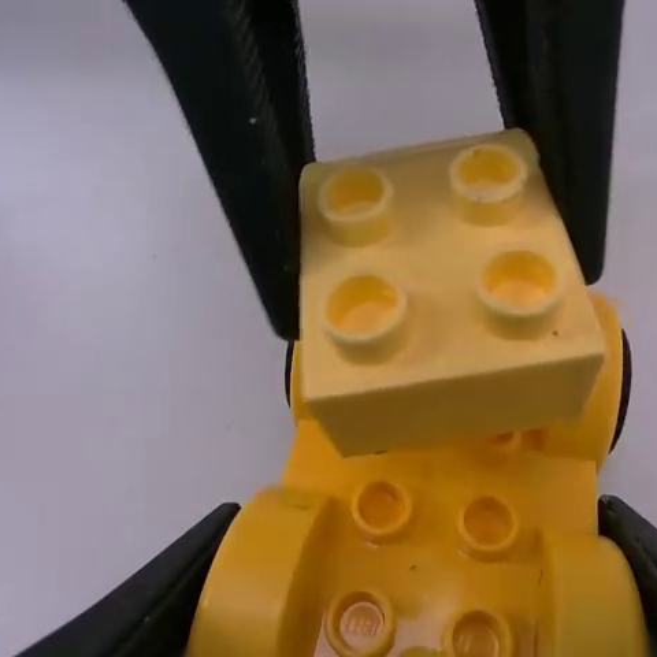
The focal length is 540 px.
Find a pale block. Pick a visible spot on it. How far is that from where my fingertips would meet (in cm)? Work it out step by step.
Where the fingertips would meet: at (414, 531), depth ≈ 9.5 cm
Pale block: at (451, 308), depth ≈ 5.9 cm
Ahead = object depth − fingertip depth = 5.9 − 9.5 = -3.6 cm
Right of the fingertips ≈ 0.4 cm
Down from the fingertips ≈ -3.8 cm
Straight-line distance = √(ahead² + right² + down²) = √((-3.6)² + 0.4² + (-3.8)²) = 5.2 cm
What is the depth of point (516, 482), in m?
0.086
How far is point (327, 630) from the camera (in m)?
0.076
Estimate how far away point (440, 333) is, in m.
0.058
